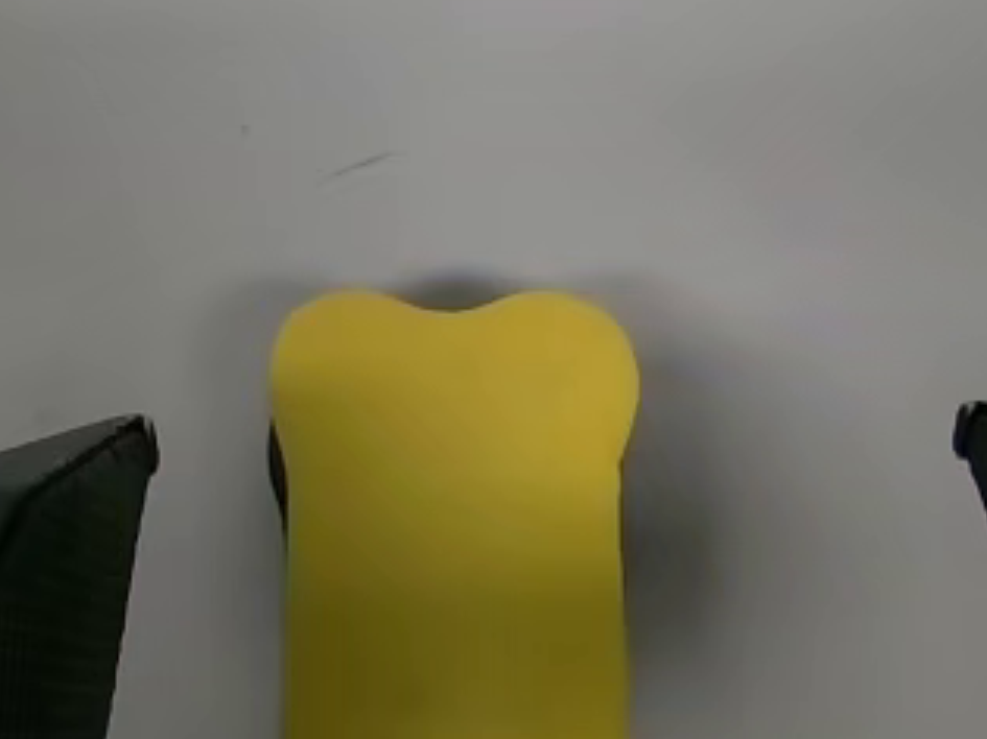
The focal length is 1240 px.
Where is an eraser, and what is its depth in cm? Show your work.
Position in the image: (459, 668)
Endpoints: (283, 687), (628, 687)
Apparent span = 628 - 283 = 345 px
Real span ≈ 3.2 cm
Depth = focal length * real span / apparent span = 1240 * 3.2 / 345 = 11.5 cm
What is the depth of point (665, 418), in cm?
13.9
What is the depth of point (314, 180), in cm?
14.8
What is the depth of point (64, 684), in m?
0.08
